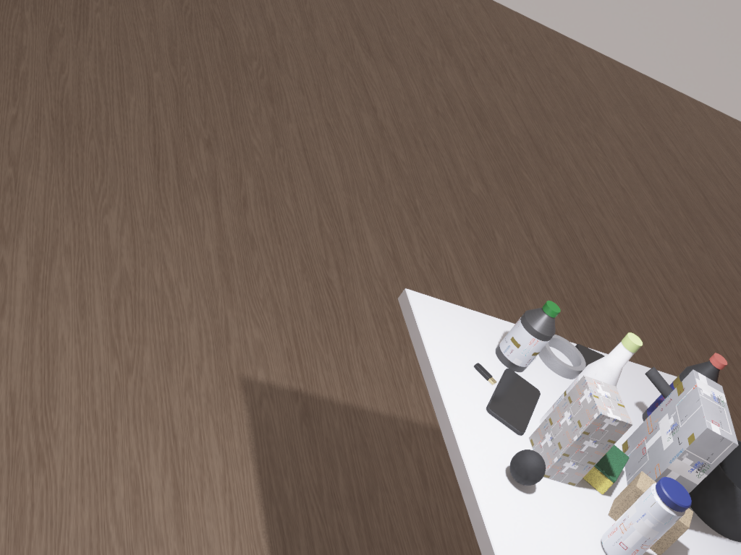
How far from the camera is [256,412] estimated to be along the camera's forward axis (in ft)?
8.70

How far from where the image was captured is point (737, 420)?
13.080 ft

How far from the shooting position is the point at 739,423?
13.028ft

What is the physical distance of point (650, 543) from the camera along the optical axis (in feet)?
5.68

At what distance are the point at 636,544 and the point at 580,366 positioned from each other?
0.47 meters

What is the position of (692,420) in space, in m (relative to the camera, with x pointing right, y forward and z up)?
(0.533, 1.861, -0.238)

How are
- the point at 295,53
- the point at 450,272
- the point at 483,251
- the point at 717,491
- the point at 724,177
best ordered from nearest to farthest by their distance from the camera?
the point at 717,491 → the point at 450,272 → the point at 483,251 → the point at 295,53 → the point at 724,177

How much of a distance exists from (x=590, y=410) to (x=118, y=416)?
1.09 meters

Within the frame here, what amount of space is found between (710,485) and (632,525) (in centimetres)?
32.0

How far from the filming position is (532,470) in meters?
1.75

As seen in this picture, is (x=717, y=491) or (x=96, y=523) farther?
(x=96, y=523)

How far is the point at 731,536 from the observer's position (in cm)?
199.0

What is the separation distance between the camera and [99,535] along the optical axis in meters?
2.14

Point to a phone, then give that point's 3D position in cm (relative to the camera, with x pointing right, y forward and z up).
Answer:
(514, 402), at (24.9, 194.5, -21.6)

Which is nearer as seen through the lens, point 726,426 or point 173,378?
point 726,426

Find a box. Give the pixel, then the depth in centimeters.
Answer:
[580, 430], 178.4 centimeters

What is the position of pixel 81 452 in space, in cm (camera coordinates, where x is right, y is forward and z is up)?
(-58.6, 227.5, -35.4)

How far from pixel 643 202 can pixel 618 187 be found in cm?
14.3

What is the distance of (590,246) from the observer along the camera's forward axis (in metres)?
4.47
